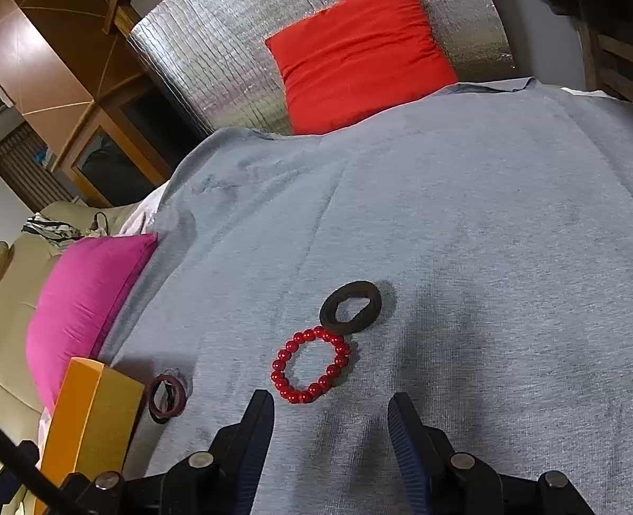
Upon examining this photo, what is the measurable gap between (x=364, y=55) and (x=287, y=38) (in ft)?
0.81

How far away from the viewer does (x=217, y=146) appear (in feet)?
2.21

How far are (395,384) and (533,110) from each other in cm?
39.5

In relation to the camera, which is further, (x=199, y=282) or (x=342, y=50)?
(x=342, y=50)

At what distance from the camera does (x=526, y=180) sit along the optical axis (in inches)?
10.03

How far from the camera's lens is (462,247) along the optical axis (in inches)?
9.43

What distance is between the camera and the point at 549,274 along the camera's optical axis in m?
0.18

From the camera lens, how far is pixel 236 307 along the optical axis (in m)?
0.34

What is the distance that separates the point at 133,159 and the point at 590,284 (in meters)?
1.13

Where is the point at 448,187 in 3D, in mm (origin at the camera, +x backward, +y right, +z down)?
(-302, 129, -73)

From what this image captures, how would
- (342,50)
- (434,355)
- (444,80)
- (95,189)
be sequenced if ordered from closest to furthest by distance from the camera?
(434,355) < (444,80) < (342,50) < (95,189)

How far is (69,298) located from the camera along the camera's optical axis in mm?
484

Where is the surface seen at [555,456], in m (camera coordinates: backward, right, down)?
(-0.110, 0.125, 0.097)

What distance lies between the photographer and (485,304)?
0.20m

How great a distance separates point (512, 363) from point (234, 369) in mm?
229

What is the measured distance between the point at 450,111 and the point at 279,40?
1.855 ft

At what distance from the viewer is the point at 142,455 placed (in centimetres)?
26.6

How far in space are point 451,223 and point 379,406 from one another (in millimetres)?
165

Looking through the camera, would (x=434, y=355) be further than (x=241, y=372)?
No

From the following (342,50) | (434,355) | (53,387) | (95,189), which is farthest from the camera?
(95,189)

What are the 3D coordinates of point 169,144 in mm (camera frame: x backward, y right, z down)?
(-976, -490, -397)

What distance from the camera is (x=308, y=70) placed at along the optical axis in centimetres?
71.2
